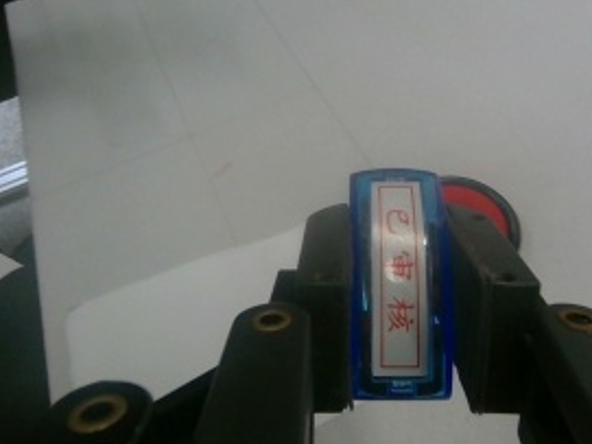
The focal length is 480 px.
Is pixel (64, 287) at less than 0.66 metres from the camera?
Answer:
yes
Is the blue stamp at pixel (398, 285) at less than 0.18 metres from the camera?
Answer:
yes
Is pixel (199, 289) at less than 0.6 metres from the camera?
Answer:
yes
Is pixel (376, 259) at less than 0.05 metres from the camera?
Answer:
no
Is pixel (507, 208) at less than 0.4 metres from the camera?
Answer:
yes
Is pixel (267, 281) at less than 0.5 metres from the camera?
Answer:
yes
